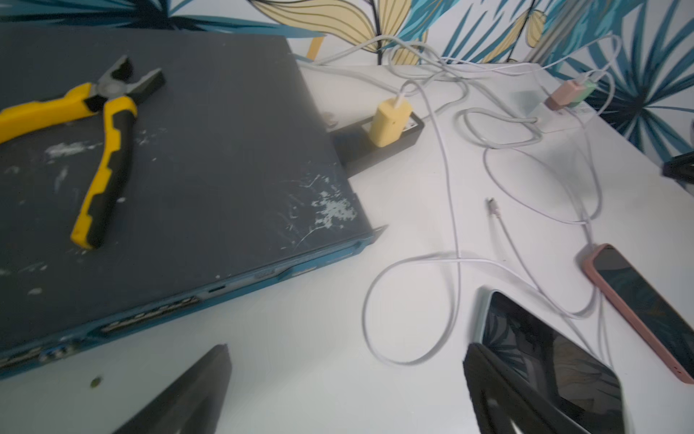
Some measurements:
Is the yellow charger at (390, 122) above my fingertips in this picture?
yes
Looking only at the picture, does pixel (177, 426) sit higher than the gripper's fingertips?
no
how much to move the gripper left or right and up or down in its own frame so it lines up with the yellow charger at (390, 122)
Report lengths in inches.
2.0 to the right; 2.0 up
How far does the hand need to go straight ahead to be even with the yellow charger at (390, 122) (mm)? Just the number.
233
